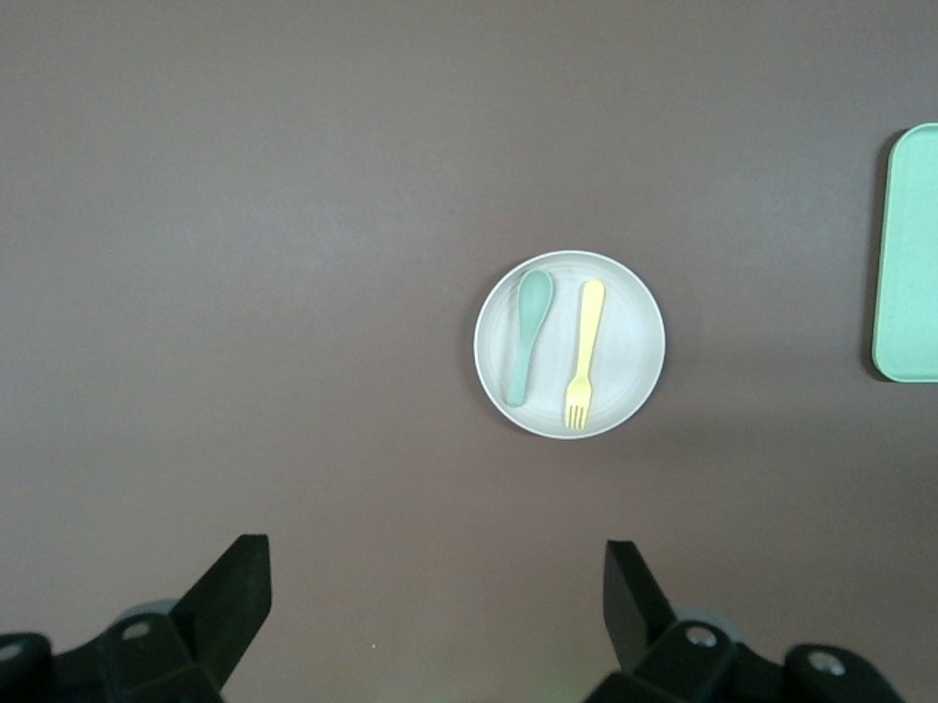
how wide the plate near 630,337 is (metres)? 0.203 m wide.
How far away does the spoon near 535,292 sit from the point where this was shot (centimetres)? The camera is 60.1 cm from the spoon near 535,292.
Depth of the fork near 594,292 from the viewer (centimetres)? It's 60.3 cm away.
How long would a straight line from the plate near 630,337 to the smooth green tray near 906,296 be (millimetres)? Straight line: 289 mm.
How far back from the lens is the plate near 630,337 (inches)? That's 24.1 in.
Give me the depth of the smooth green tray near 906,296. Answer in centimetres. It's about 59.1 cm away.
